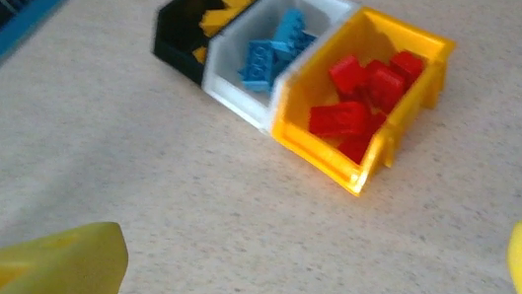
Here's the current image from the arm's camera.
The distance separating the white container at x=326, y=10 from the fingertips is 42 centimetres.
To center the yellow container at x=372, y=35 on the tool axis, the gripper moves 7 centimetres right and 6 centimetres down.
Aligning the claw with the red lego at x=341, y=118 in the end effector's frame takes 3 centimetres right and 13 centimetres down.
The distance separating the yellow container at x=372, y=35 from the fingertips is 39 centimetres.
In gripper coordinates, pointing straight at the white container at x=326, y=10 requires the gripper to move down.
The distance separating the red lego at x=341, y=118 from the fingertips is 31 centimetres.
